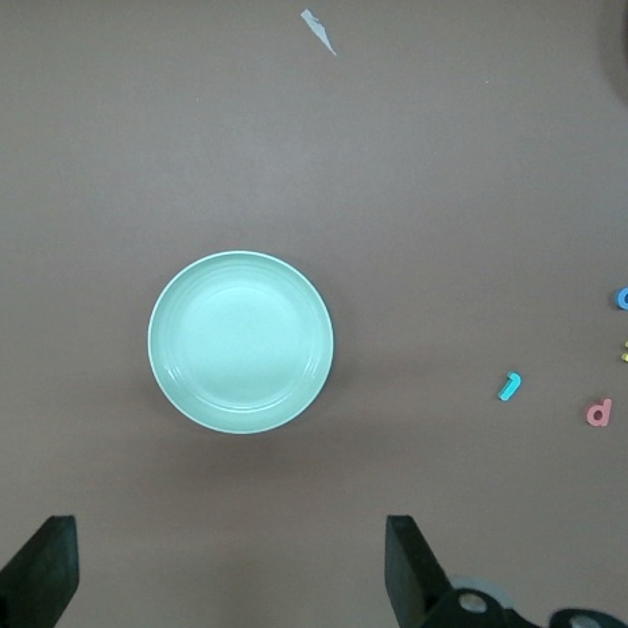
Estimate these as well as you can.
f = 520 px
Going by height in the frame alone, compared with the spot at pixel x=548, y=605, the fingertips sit higher.
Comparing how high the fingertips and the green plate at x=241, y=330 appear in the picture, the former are lower.
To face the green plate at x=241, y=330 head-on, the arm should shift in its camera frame up.
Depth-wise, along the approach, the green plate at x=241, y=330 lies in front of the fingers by 41.3 cm.
